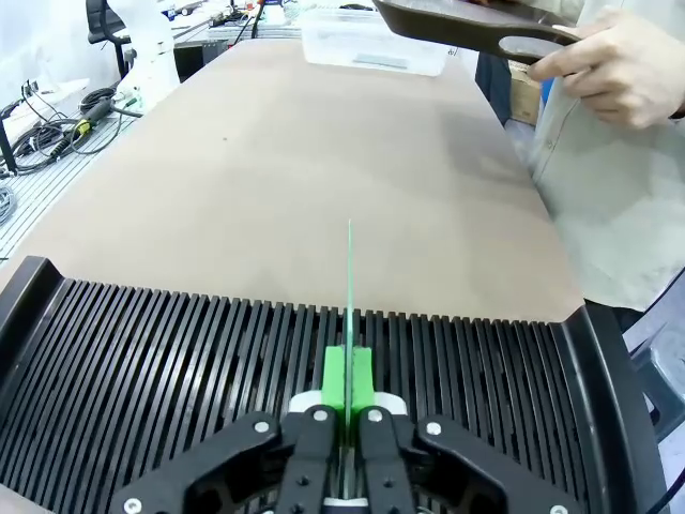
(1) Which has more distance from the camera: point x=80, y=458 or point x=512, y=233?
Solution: Point x=512, y=233.
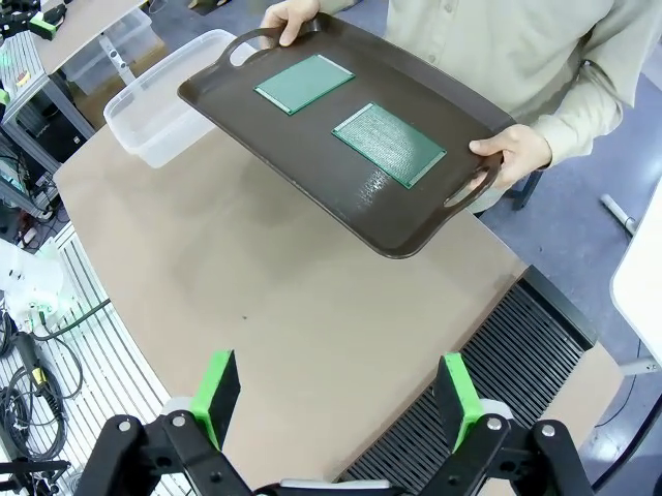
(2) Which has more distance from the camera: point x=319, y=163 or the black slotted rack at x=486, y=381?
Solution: The black slotted rack at x=486, y=381.
